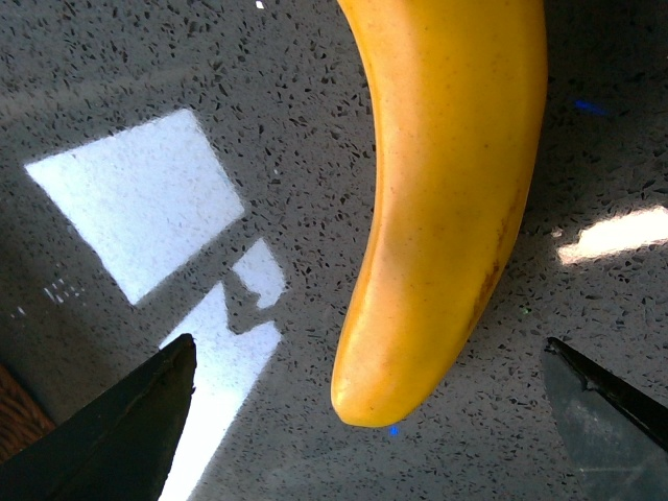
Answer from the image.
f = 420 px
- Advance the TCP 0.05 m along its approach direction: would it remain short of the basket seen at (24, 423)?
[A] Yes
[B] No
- [A] Yes
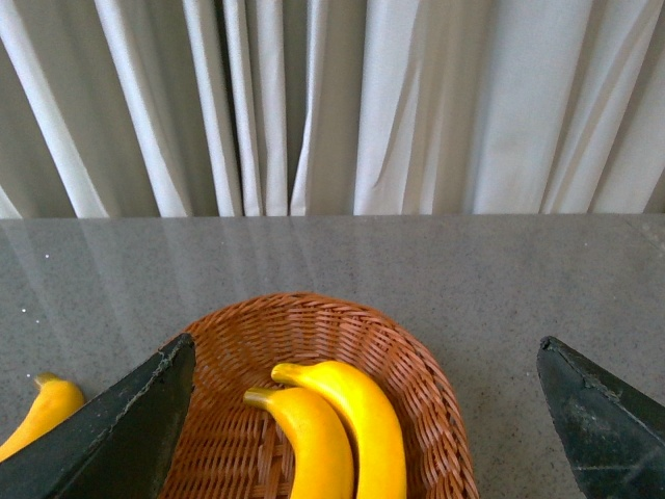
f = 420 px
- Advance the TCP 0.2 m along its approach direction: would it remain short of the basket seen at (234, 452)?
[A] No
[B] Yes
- [A] No
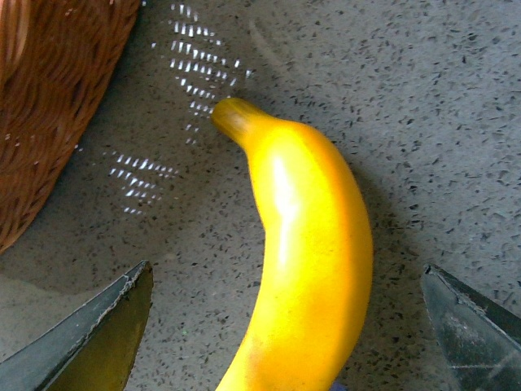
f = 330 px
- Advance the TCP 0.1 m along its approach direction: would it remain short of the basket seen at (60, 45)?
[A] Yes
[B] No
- [B] No
